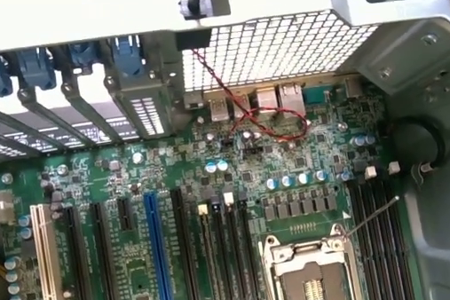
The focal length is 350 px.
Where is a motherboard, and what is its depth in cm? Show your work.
Pixel: (141, 242)
Edge pixels: (6, 277), (410, 232)
Size in pixels = √((410 − 6)² + (277 − 232)²) = 406 px
Real size ≈ 31.9 cm
Distance from the camera = focal length × real size ÷ size in pixels = 350 × 31.9 ÷ 406 = 27.5 cm
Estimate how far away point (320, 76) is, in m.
0.259
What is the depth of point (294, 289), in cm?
27.7
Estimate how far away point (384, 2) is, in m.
0.155
